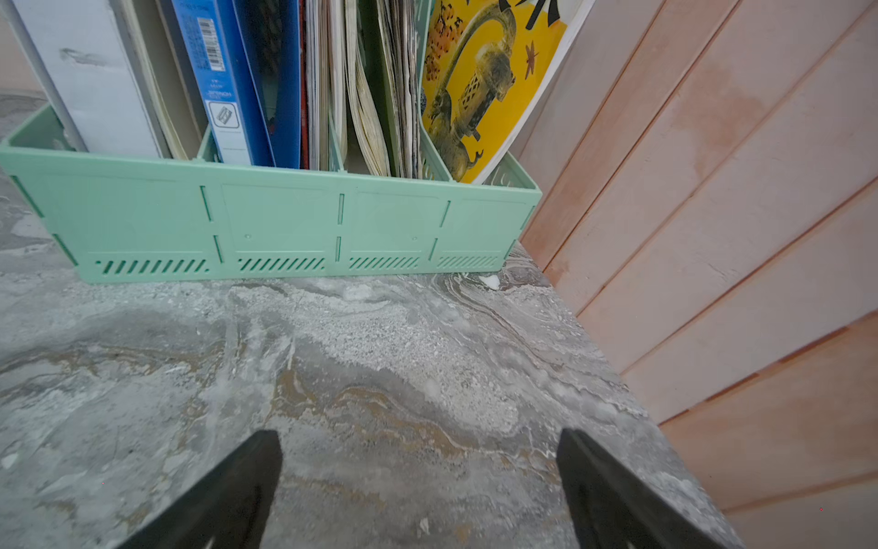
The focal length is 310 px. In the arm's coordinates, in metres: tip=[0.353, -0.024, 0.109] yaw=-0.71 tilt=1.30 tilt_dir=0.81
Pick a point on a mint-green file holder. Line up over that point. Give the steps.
Mint-green file holder: at (285, 228)
Where the gripper would land: (383, 520)
Error right in the image: about -0.091 m
Error up in the image: about 0.139 m
Image right, in the arm's axes = (cos(yaw), sin(yaw)) = (cos(-0.71), sin(-0.71)) = (0.758, -0.652)
Image up, in the arm's axes = (-sin(yaw), cos(yaw)) = (0.652, 0.758)
Move = error right * image right + error up * image up = -0.091 * (0.758, -0.652) + 0.139 * (0.652, 0.758) = (0.022, 0.165) m
Goal = tip + move = (0.353, -0.024) + (0.022, 0.165) = (0.375, 0.141) m
Length of the move = sqrt(0.022^2 + 0.165^2) = 0.166 m
Lined up before moving (within 0.02 m)? 0.166 >= 0.02, so no
